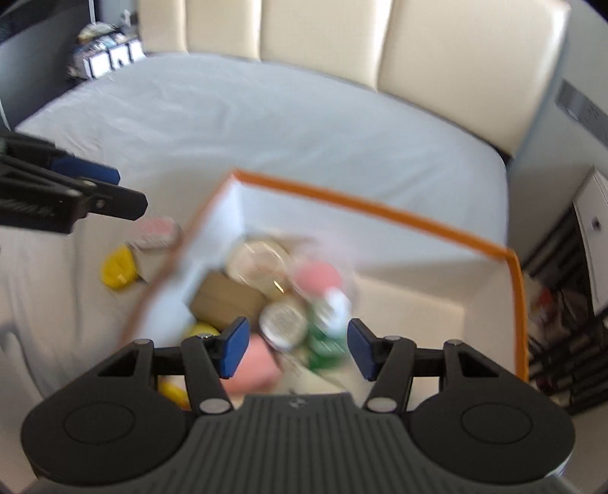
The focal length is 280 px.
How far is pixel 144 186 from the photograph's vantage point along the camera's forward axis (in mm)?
426

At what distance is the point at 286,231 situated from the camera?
31.7 centimetres

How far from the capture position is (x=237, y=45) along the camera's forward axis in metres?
0.903

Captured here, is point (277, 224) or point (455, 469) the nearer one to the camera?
point (455, 469)

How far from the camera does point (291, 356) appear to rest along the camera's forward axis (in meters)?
0.256

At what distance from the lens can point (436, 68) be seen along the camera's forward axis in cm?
60.0

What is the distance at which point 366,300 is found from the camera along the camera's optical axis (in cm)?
31.8

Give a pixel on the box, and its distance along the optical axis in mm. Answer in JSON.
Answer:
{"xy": [380, 207], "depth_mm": 248}

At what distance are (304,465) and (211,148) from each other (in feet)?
1.789

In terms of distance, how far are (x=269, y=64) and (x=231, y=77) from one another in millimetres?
196

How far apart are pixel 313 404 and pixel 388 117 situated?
0.731 m

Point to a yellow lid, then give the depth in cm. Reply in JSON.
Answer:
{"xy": [117, 272], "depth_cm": 30.5}

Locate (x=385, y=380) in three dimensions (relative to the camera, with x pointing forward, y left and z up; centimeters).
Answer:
(6.8, -2.2, -3.3)

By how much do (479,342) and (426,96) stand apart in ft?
2.387

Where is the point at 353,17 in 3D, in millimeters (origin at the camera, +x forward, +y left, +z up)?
(620, -161, 709)

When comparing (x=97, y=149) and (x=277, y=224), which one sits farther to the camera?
(x=97, y=149)

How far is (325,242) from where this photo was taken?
31.0cm

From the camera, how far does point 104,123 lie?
597 mm

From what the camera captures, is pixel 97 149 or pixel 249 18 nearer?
pixel 97 149
